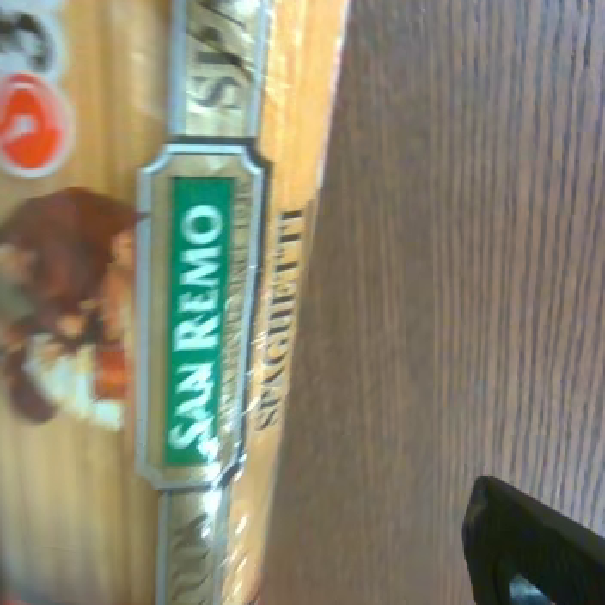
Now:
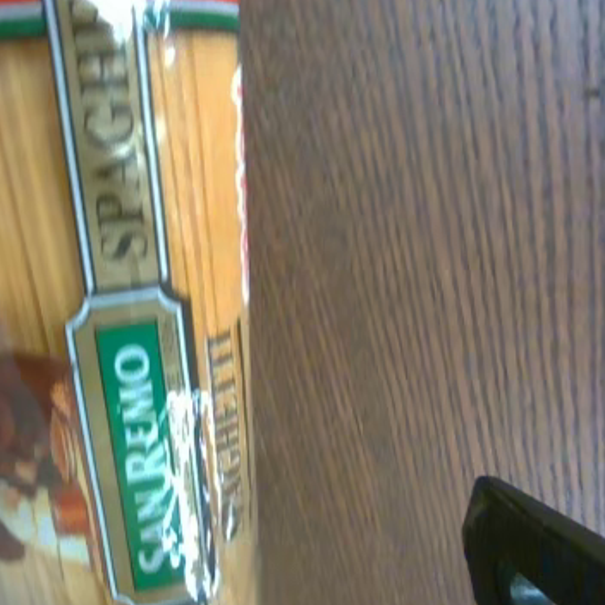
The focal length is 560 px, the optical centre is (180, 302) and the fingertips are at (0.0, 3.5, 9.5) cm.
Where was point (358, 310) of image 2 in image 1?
[425, 218]
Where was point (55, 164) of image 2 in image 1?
out of view
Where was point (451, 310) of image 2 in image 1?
[520, 230]
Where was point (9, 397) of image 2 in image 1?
[66, 242]
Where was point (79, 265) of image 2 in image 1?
[166, 105]
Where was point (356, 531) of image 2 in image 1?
[377, 448]
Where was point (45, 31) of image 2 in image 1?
out of view
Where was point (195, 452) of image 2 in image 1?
[246, 332]
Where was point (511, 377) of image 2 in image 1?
[566, 307]
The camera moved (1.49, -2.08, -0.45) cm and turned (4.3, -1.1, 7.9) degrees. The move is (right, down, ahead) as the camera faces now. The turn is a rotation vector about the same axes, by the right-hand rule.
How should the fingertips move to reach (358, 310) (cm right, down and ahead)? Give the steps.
In image 1: (425, 218)
Lens distortion: small
With the camera's turn undone = (425, 218) rotated by (-4.3, 1.1, -7.9) degrees = (424, 227)
Parallax in y = 227 − 310 = -83 px
Pixels from centre = 227 − 302 = -75 px
Depth = (focal length × move down − pixels from centre × move ahead) / parallax = (560 × (-2.08) − (-75) × (-0.45)) / (-83) = (-1164.8 − 33.75) / (-83) = -1198.55 / (-83) = 14.4 cm
Right of the camera = (x − centre x) × depth / focal length = (358 − 180) × 14.4 / 560 = 4.6 cm
Down from the camera = (y − centre y) × depth / focal length = (310 − 302) × 14.4 / 560 = 0.2 cm
From the fingertips = (right, down, depth) − fingertips = (4.6, 0.2, 14.4) − (0.0, 3.5, 9.5) = (4.6, -3.3, 4.9) cm
Is that point where the fingertips would close? no
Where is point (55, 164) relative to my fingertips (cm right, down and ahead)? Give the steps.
In image 1: out of view, so can't triangulate
Estimated depth ≈ 10.4 cm
Right of the camera = (x − centre x) × depth / focal length = (55 − 180) × 10.4 / 560 = -2.3 cm
Down from the camera = (y − centre y) × depth / focal length = (164 − 302) × 10.4 / 560 = -2.6 cm
From the fingertips = (right, down, depth) − fingertips = (-2.3, -2.6, 10.4) − (0.0, 3.5, 9.5) = (-2.3, -6.1, 0.9) cm
Is that point where the fingertips would close? no
